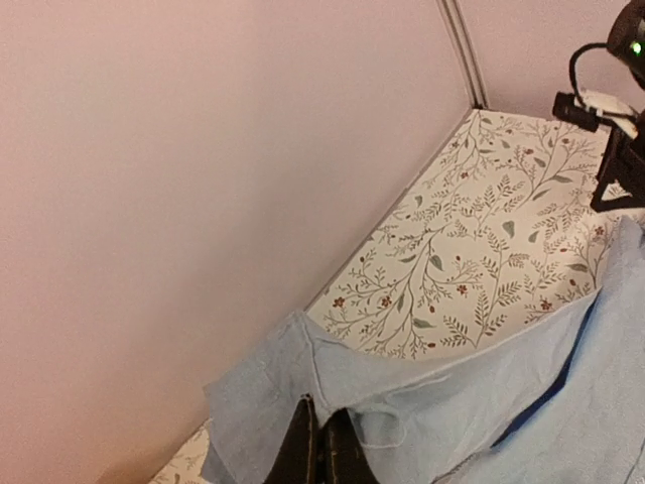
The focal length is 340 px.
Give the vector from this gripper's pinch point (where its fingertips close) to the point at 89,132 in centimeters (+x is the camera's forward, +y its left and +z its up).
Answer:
(19.1, 23.5, 15.8)

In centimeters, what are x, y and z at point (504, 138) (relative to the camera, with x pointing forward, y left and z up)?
(55.0, -33.9, 18.1)

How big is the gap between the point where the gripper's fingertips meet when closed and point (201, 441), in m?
0.48

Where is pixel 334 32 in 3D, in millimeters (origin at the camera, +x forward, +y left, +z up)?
(420, -20, 285)

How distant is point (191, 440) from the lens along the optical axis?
0.46m

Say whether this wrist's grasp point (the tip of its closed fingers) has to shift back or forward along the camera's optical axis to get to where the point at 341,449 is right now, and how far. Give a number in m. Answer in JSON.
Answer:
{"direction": "back", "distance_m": 0.028}

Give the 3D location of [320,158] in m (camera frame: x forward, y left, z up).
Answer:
(0.476, -0.002, 0.111)

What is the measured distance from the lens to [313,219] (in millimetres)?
501

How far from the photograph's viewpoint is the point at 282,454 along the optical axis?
64mm

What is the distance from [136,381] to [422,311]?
39.8 centimetres

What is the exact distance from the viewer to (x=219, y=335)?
18.05 inches

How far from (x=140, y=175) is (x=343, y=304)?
32.7 cm

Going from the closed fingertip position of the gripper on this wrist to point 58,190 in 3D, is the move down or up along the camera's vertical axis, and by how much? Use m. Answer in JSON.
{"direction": "up", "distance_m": 0.100}

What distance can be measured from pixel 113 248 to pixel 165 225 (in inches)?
2.66

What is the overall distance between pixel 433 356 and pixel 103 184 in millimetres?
422

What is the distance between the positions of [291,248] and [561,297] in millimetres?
369

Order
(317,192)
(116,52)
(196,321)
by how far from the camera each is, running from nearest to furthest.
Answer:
(116,52)
(196,321)
(317,192)

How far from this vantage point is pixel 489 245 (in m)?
0.44

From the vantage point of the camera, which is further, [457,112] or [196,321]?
[457,112]

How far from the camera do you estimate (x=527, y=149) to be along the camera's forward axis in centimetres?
50.6

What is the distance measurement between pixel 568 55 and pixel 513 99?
0.18 meters

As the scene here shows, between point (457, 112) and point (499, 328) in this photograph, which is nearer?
point (499, 328)

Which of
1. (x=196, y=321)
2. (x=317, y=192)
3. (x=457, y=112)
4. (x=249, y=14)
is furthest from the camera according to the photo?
(x=457, y=112)

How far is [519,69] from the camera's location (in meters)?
0.55

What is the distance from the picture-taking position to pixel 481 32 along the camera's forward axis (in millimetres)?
545

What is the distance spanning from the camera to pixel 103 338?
0.35 meters

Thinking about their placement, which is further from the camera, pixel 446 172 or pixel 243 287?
pixel 446 172
